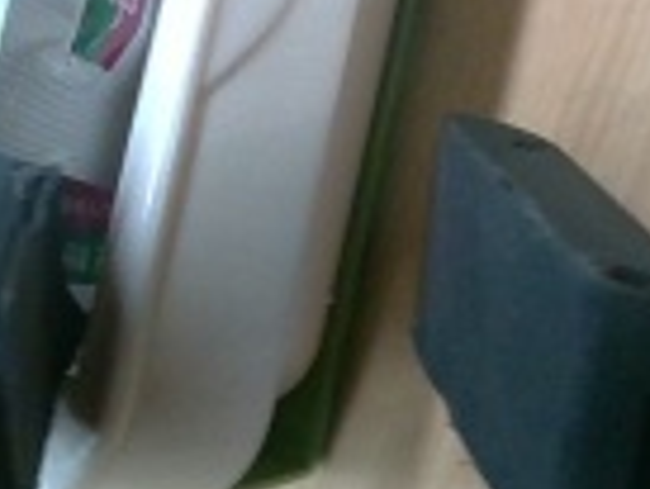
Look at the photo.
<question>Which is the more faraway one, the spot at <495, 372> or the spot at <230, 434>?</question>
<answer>spot at <230, 434></answer>
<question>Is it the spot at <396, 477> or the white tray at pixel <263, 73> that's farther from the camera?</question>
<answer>spot at <396, 477></answer>
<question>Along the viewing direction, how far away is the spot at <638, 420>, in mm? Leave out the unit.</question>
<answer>79</answer>
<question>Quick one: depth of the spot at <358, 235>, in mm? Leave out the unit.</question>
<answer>157</answer>
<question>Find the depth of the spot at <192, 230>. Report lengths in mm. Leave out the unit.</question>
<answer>102</answer>
